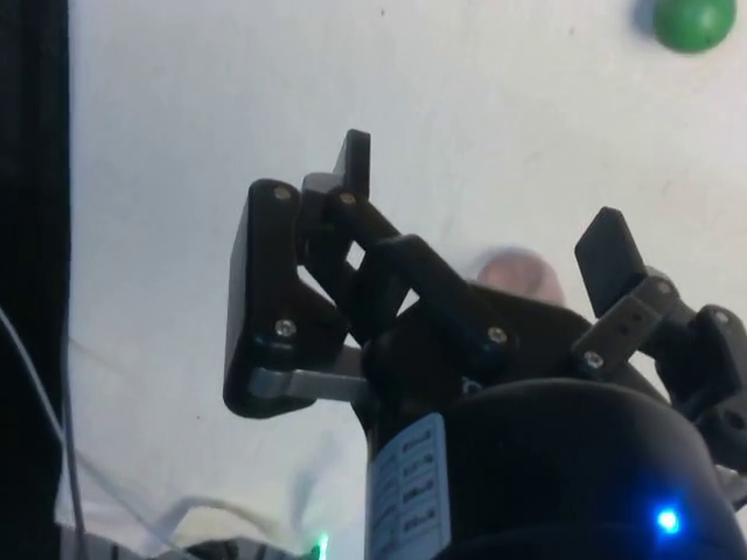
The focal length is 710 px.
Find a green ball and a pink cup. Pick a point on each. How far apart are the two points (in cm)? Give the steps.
Green ball: at (692, 20), depth: about 39.5 cm
Pink cup: at (512, 274), depth: about 52.4 cm
Gap across the image: about 15.5 cm
Depth gap = 52.4 - 39.5 = 12.9 cm
Total distance = sqrt(gap across the image^2 + depth gap^2) = sqrt(15.5^2 + 12.9^2) = 20.2 cm
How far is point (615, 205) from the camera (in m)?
0.502
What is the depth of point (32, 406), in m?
0.659
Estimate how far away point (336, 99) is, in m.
0.460
